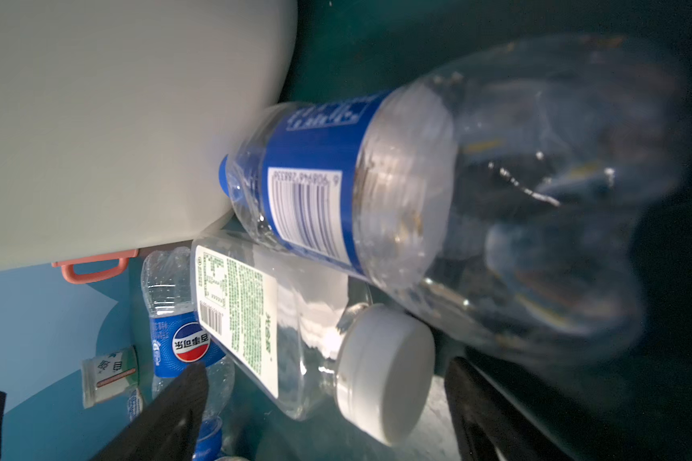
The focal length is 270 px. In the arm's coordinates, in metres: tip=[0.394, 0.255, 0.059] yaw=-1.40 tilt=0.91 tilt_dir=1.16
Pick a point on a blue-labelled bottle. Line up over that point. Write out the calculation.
Blue-labelled bottle: at (412, 156)
Where the gripper would land: (331, 365)
Offset right in the image ≈ 0.042 m
Offset up in the image ≈ 0.064 m
Image right, in the arm's axes = (cos(yaw), sin(yaw)) = (cos(-1.40), sin(-1.40)) = (0.170, -0.985)
Image up, in the arm's axes = (-sin(yaw), cos(yaw)) = (0.985, 0.170)
Move = offset right × image right + offset up × image up = 0.042 × (0.170, -0.985) + 0.064 × (0.985, 0.170) = (0.070, -0.030) m
Goal = tip + move = (0.394, 0.255) + (0.070, -0.030) = (0.464, 0.225) m
Distance to move = √(0.070² + (-0.030)²) = 0.076 m
Lined up before the move (within 0.02 m)? 0.076 ≥ 0.02, so no
